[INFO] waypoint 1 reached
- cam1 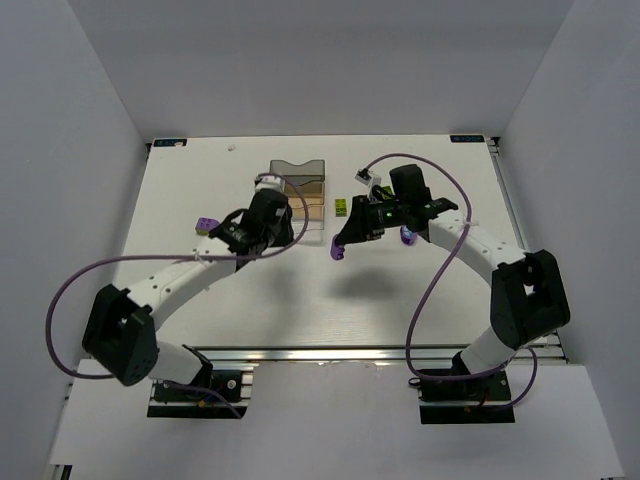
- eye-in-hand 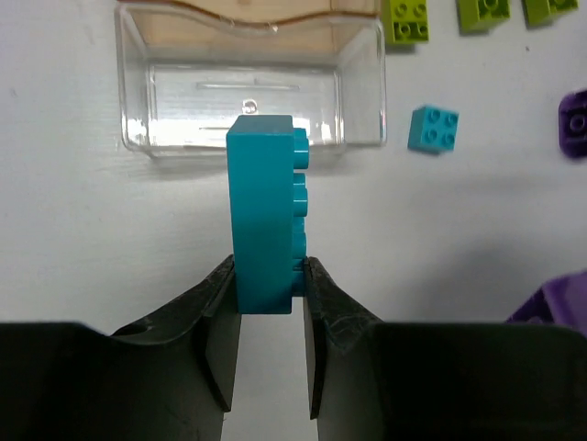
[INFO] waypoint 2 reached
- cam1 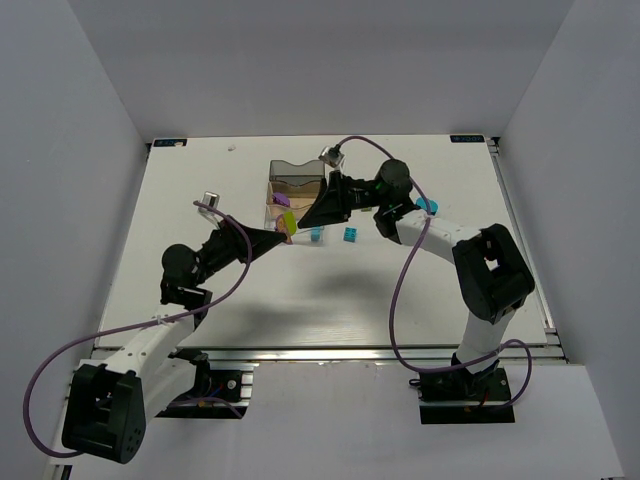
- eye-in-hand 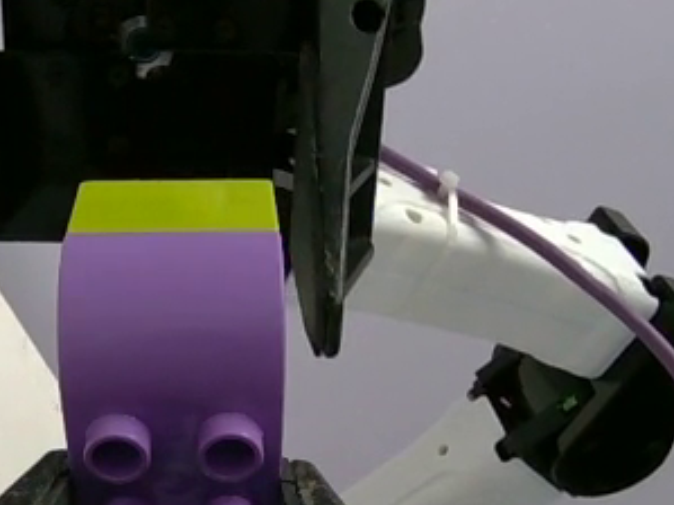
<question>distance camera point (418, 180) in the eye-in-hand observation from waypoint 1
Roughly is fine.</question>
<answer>Estimated at 31cm.</answer>
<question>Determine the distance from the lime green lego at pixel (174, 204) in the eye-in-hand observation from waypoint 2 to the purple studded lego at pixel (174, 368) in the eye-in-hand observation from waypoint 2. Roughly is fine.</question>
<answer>About 3cm apart.</answer>
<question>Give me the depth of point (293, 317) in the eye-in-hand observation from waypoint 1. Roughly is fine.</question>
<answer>About 29cm.</answer>
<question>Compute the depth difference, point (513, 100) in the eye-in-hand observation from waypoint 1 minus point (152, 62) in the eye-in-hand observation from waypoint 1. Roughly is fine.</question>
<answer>Around 7cm deeper.</answer>
